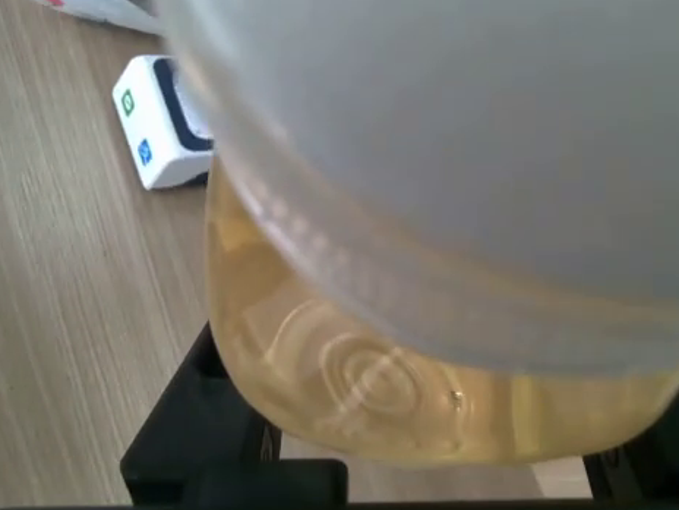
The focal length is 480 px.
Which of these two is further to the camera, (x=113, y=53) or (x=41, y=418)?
(x=113, y=53)

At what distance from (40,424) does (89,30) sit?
1.080 ft

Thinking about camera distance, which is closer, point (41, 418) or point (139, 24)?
point (41, 418)

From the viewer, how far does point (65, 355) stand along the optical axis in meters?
0.335

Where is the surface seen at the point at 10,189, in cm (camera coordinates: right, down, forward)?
(-23.2, -4.6, 35.2)

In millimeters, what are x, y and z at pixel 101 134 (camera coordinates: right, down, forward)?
(-194, -100, 404)

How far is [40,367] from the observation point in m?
0.324

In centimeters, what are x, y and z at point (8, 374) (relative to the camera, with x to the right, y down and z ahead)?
(-20.9, 7.5, 31.4)

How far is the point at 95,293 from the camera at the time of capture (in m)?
0.358

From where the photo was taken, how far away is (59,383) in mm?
327

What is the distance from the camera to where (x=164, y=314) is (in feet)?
1.251

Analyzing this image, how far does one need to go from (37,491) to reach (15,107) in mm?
272

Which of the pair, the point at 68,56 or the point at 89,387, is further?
the point at 68,56

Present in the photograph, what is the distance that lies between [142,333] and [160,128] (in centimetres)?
15.7

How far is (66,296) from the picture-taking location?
1.139 ft

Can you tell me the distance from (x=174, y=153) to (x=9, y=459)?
0.741 feet

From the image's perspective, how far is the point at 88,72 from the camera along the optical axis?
41.7cm

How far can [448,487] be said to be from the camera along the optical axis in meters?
0.482

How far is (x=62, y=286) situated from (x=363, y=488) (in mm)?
298

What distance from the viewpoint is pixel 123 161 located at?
15.99 inches

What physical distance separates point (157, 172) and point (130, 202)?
38 mm
